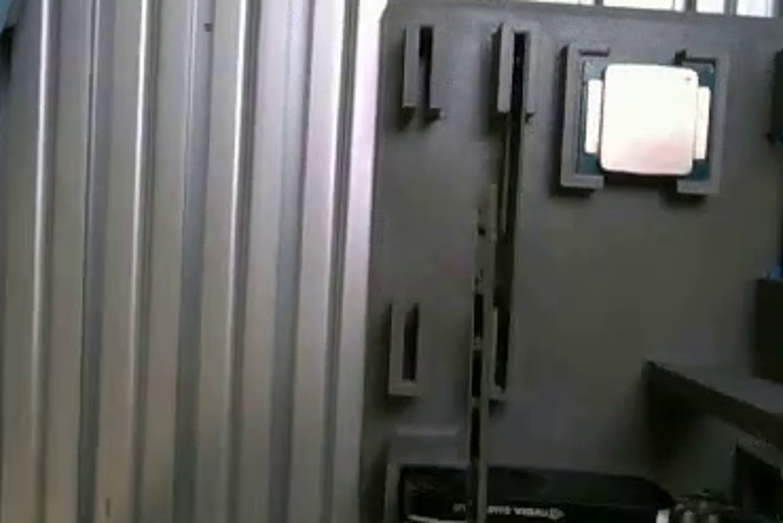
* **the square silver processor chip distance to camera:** 32.6 cm
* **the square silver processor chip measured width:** 4.3 cm
